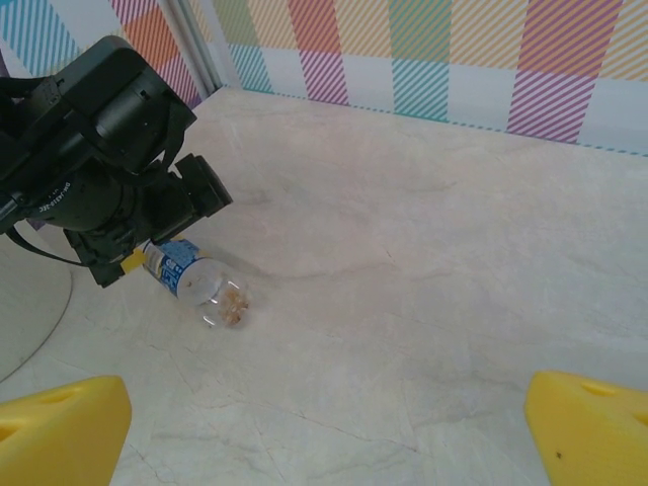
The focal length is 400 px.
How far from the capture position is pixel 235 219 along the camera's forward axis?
0.534 metres

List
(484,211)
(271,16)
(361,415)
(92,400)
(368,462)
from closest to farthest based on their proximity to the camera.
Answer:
(92,400)
(368,462)
(361,415)
(484,211)
(271,16)

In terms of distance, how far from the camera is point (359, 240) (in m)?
0.465

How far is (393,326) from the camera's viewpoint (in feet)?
1.261

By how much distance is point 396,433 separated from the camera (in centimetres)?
32.1

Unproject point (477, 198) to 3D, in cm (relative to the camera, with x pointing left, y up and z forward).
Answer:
(-18.8, 5.4, 47.1)

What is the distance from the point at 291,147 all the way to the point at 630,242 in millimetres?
445

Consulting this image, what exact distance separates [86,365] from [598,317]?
51.0cm

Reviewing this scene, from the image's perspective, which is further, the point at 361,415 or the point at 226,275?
the point at 226,275

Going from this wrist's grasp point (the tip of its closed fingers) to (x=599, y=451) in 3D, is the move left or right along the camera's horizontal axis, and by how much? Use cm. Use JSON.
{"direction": "right", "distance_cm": 4.8}

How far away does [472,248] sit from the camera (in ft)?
1.396

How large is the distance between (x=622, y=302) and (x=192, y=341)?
1.358 feet

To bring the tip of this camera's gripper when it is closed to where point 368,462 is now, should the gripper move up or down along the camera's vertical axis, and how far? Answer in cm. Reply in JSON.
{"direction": "down", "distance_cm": 13.7}

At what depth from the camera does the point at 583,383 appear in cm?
8.1

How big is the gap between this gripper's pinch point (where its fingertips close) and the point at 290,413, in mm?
282

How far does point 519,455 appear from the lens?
29.4 cm

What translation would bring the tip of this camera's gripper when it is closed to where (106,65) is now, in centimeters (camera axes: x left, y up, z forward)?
(12.7, 14.1, 14.0)

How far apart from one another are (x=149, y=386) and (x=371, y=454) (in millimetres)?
227

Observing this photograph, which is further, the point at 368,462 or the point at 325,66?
the point at 325,66

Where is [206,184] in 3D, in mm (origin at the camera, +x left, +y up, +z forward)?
(103, 54, 361)

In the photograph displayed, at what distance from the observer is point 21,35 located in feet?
1.887

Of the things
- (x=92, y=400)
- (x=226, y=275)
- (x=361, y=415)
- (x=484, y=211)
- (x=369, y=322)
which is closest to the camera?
(x=92, y=400)

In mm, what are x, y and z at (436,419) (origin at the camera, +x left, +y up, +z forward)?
(-96, -143, 322)

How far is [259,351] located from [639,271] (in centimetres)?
37.0

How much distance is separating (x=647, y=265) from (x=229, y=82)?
0.766 metres

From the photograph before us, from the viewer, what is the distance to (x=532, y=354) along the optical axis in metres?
0.340

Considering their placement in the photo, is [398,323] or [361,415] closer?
[361,415]
